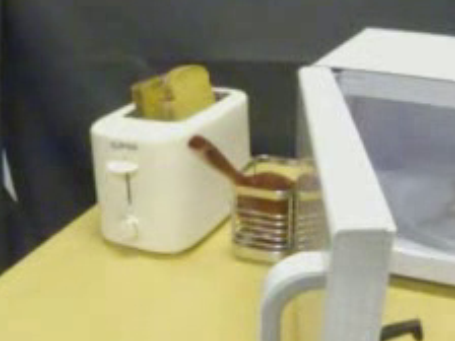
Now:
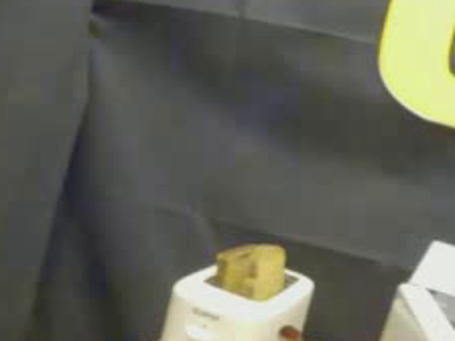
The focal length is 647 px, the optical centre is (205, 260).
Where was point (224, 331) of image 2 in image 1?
[143, 158]
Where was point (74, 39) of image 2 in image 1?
out of view
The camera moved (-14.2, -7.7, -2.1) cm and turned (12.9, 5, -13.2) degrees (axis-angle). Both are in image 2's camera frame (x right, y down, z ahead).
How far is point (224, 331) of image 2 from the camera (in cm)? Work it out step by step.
Same point in image 1: (143, 158)
Lens distortion: too large to triangulate
Depth by eye ≈ 75.4 cm
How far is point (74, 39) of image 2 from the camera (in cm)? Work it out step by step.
Same point in image 1: out of view, so can't triangulate
Depth by eye ≈ 108.4 cm
